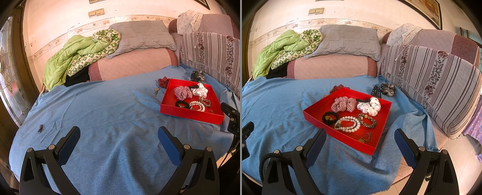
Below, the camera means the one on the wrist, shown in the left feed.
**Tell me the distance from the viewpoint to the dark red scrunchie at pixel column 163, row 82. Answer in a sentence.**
It's 43.0 centimeters away.

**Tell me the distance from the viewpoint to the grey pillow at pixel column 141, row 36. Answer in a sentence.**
It's 63.6 centimeters away.

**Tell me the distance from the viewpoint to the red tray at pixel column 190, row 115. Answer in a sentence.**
It's 21.4 centimeters away.

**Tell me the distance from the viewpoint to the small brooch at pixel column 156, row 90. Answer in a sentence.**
It's 41.8 centimeters away.

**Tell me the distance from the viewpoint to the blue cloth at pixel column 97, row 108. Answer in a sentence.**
It's 39.2 centimeters away.

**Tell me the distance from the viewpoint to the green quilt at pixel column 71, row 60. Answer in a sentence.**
It's 71.1 centimeters away.

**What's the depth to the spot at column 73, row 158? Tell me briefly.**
Roughly 19.5 centimeters from the viewpoint.

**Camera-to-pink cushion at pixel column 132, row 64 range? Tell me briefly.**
68.8 centimeters from the camera.

